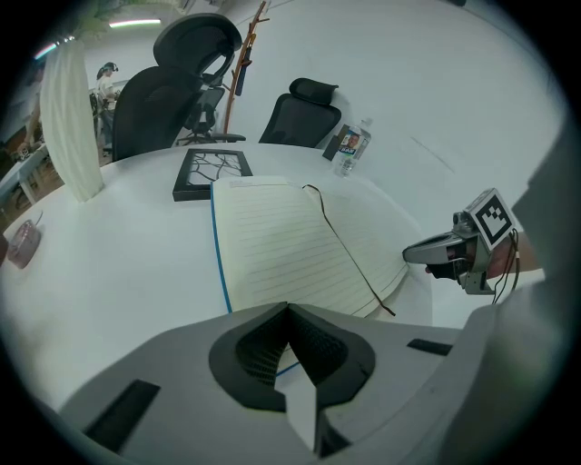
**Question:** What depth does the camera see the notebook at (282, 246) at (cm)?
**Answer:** Somewhere near 14 centimeters.

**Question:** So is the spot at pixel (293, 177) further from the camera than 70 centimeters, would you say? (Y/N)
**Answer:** N

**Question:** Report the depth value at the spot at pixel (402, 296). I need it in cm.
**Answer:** Estimated at 16 centimeters.

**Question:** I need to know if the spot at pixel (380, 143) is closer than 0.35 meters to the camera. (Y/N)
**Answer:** N

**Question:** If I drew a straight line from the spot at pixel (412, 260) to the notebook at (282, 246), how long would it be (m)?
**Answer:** Best guess: 0.23 meters.

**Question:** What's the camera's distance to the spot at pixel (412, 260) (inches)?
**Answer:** It's 7 inches away.

